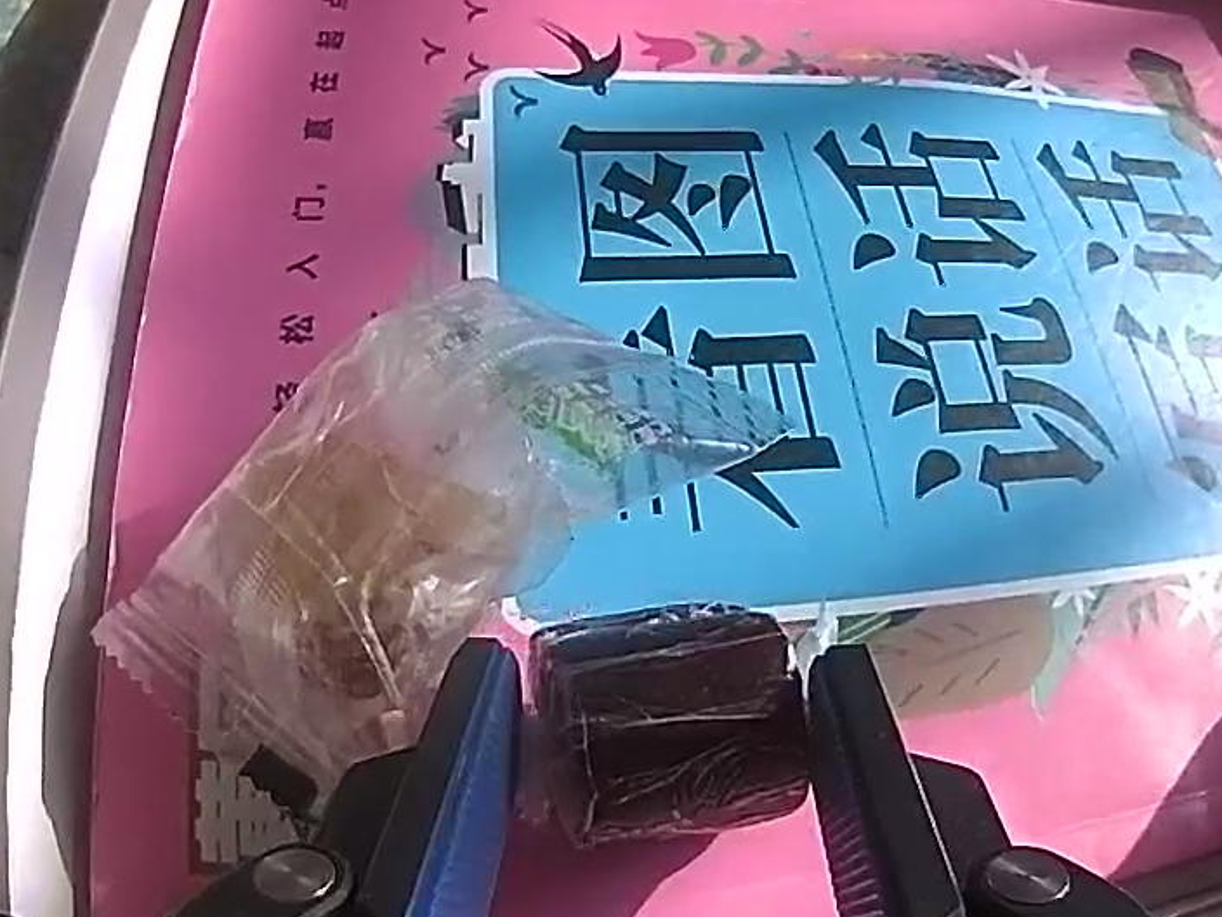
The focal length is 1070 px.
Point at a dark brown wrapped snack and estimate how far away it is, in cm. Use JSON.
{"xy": [665, 723], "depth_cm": 11.7}
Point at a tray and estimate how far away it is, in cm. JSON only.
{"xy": [35, 422], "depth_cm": 12.7}
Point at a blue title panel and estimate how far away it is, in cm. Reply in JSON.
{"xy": [868, 318], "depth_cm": 18.4}
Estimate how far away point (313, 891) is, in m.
0.076
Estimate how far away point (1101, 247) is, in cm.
20.3
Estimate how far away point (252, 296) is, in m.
0.167
